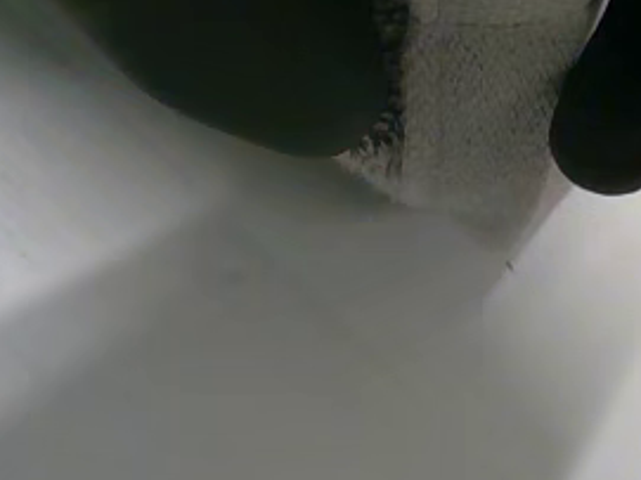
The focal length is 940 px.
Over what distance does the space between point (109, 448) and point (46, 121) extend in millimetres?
73

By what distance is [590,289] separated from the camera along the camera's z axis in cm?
23.4

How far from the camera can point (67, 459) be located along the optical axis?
0.153 m

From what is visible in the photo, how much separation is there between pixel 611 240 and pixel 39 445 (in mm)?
162

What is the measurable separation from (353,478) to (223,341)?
0.035 metres

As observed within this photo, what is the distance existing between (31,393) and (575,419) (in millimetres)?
113

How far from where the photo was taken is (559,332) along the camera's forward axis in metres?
0.219

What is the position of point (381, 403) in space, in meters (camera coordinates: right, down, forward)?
(0.012, 0.032, 0.184)

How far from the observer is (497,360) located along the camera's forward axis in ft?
0.673

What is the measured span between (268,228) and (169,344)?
0.039 meters

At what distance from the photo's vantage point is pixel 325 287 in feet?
0.650

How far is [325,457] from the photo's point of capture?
0.563 ft

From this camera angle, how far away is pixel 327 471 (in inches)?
6.68

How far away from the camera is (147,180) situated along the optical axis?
197mm

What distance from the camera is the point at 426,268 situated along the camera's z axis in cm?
21.5

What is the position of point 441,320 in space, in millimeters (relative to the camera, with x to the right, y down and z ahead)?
(27, 18, 206)

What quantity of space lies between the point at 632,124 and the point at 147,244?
0.334ft

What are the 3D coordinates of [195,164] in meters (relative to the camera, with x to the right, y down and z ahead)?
(-0.026, -0.016, 0.206)
